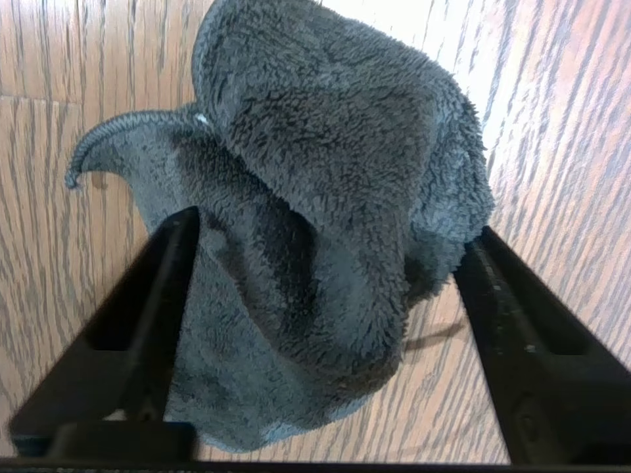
Q: Find the depth of point [31, 321]. Roughly is fine. Reply in plain English.
A: Somewhere near 196 millimetres.
Q: Identify whichever of point [363, 425] and point [554, 196] lies farther from the camera. Reply in plain English.
A: Point [363, 425], I'd say.
Q: Depth reading at point [149, 85]? Roughly is fine. Reply in plain English.
A: Maybe 162 millimetres.
Q: please estimate depth for point [6, 283]
Roughly is fine. Reply in plain English.
A: I'd estimate 189 millimetres.
Q: distance camera point [556, 116]
Roughly is fine. Reply in plain English.
A: Around 174 millimetres.
Q: Give me the depth of point [609, 107]. Roughly is fine. Reply in plain English.
A: I'd estimate 173 millimetres.
